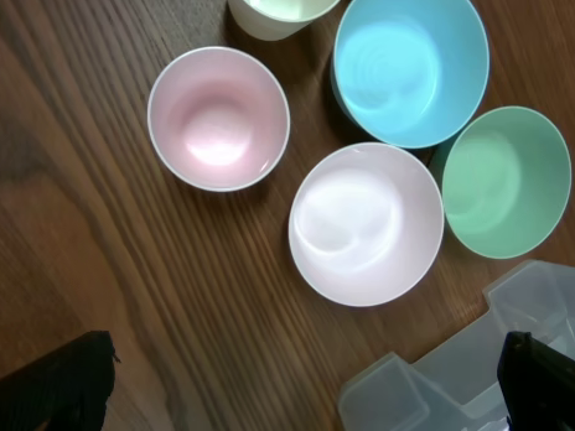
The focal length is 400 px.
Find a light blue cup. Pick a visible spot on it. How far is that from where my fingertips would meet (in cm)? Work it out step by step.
Where the fingertips would meet: pixel (305, 351), depth ≈ 9.5 cm
Light blue cup: pixel (412, 57), depth ≈ 32.4 cm
Forward = object depth - fingertip depth = 32.4 - 9.5 = 22.9 cm
Right of the fingertips ≈ 8.4 cm
Down from the fingertips ≈ -15.6 cm
Total distance = √(forward² + right² + down²) = √(22.9² + 8.4² + (-15.6)²) = 29.0 cm
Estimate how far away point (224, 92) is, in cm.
28.4
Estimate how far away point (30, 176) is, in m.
0.27
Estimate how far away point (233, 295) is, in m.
0.32
